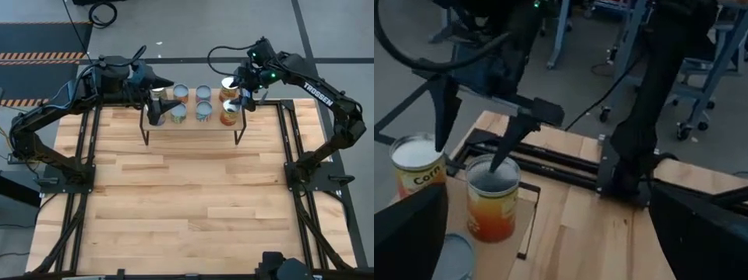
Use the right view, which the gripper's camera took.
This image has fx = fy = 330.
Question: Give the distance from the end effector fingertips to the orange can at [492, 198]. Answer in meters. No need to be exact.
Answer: Looks like 0.28 m.

